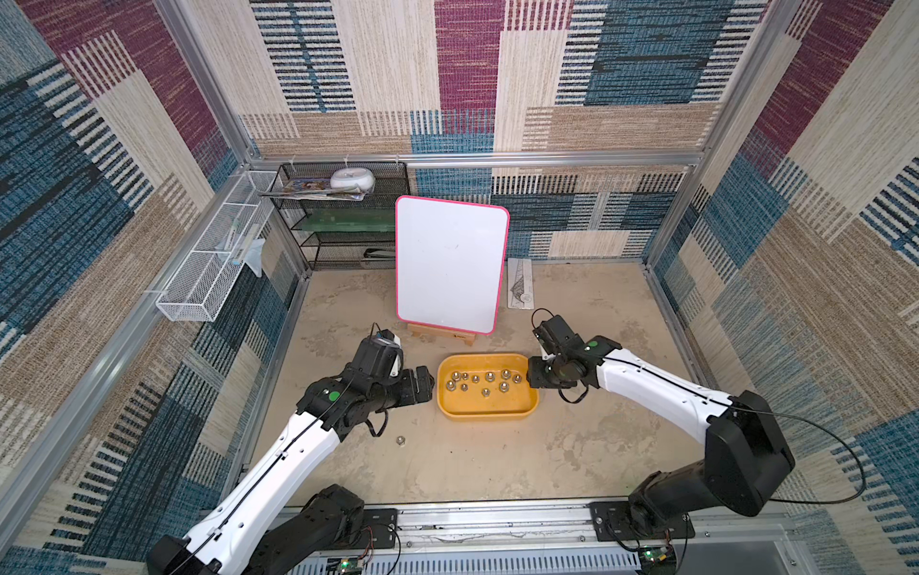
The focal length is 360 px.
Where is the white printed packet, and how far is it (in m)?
(520, 269), 1.204 m
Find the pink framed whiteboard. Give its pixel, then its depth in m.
(448, 248), 0.908 m
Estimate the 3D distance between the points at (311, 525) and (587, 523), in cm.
54.7
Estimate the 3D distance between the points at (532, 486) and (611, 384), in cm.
35.9
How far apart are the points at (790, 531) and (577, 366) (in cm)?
62.4
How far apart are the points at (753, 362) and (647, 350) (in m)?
0.235
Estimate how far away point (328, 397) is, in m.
0.512
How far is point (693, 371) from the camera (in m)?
1.009
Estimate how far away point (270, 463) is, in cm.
44.8
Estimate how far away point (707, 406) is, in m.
0.469
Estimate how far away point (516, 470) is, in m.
0.825
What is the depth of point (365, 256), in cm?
112.3
